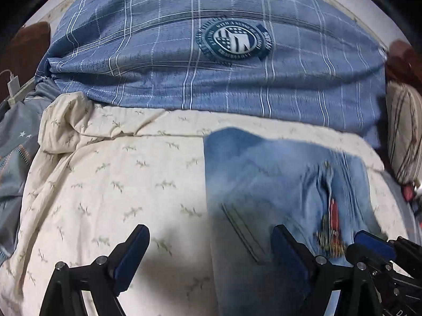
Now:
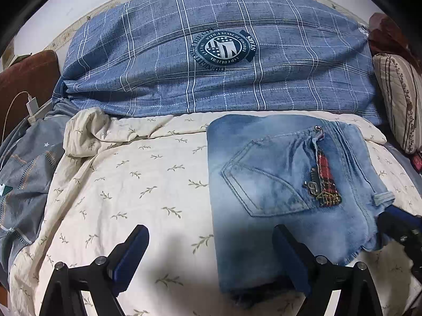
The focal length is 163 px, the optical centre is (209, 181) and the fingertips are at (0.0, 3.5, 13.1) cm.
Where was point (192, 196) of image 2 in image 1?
[185, 226]
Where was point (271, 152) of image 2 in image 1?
[280, 183]
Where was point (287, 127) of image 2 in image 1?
[296, 156]
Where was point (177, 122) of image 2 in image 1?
[169, 119]
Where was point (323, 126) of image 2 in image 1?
[331, 160]
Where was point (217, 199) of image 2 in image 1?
[217, 237]
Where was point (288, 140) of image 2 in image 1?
[298, 173]
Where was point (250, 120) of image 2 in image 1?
[257, 141]
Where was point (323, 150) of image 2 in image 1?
[334, 194]
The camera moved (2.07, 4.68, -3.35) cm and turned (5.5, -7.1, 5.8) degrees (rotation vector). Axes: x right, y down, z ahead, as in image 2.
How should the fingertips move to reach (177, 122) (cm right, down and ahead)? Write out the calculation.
In image 1: (169, 119)
Lens distortion: small
Corrected for the turn = (169, 119) rotated by (-5.5, 7.1, -5.8) degrees = (186, 141)
Disparity in y = 141 − 122 = 19 px
Pixels from centre = 141 − 181 = -40 px
Depth = (focal length × move down − pixels from centre × move ahead) / disparity = (163 × 4.68 − (-40) × (-3.35)) / 19 = (762.84 − 134) / 19 = 628.84 / 19 = 33.1 cm
Right of the camera ≈ -6.9 cm
Down from the camera ≈ -12.7 cm
Offset = (right, down, depth) − fingertips = (-6.9, -12.7, 33.1) − (0.0, 3.5, 13.1) = (-6.9, -16.2, 20.0) cm
Between the fingers? no
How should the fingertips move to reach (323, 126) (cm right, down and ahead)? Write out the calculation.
In image 1: (331, 160)
Lens distortion: too large to triangulate
Estimated depth ≈ 17.3 cm
Right of the camera ≈ 15.5 cm
Down from the camera ≈ -7.4 cm
Offset = (right, down, depth) − fingertips = (15.5, -7.4, 17.3) − (0.0, 3.5, 13.1) = (15.5, -10.9, 4.2) cm
Between the fingers? no
